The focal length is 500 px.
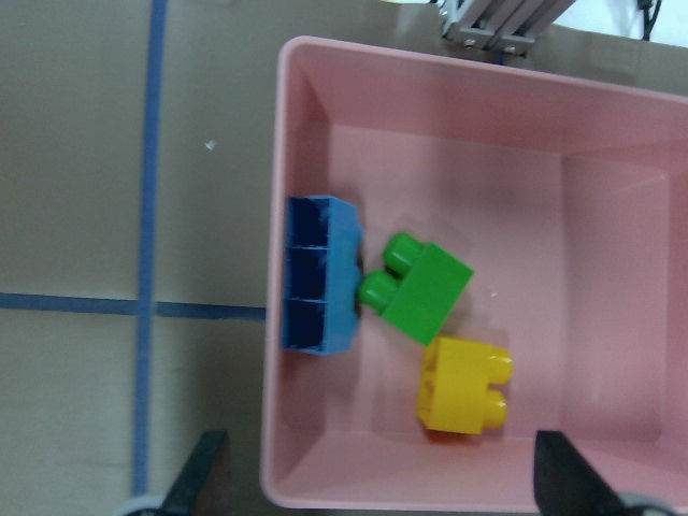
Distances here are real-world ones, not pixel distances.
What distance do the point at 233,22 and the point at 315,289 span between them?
20.7cm

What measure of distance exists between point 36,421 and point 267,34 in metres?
0.311

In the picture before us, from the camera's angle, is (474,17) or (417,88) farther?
(474,17)

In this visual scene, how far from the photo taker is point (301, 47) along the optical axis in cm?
26.0

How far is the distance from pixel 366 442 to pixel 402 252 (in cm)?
13.3

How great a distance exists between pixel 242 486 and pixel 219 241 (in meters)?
0.172

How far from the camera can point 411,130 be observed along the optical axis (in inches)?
14.37

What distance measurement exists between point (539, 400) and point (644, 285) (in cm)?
12.6

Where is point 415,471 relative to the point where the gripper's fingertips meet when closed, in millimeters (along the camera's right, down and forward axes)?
(29, 69, 138)

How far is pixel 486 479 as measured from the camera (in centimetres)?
29.4

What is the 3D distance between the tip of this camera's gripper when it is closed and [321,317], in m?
0.148

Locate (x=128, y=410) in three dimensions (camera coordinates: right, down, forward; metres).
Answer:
(-0.149, 0.102, 0.339)

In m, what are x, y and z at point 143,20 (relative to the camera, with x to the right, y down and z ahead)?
(-0.143, -0.169, 0.350)

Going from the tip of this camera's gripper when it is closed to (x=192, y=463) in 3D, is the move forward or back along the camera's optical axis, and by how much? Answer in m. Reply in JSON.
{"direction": "back", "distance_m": 0.036}

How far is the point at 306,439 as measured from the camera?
0.336 m

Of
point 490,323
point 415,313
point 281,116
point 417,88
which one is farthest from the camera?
point 490,323

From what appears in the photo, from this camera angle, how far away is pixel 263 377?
352 millimetres

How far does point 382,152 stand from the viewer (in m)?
0.369

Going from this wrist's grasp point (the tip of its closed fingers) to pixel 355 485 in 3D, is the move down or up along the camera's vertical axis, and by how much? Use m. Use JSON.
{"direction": "down", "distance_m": 0.066}

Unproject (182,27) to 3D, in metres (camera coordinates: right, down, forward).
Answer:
(-0.117, -0.166, 0.354)

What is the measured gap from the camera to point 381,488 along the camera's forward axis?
27.0 cm

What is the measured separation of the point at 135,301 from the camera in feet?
1.123

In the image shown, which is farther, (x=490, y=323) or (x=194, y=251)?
(x=490, y=323)

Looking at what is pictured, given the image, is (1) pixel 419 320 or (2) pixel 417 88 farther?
(1) pixel 419 320

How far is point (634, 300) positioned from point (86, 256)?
0.410 m

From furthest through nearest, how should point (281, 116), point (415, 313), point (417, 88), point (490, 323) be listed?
1. point (490, 323)
2. point (415, 313)
3. point (417, 88)
4. point (281, 116)

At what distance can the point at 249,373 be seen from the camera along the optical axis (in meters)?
0.351
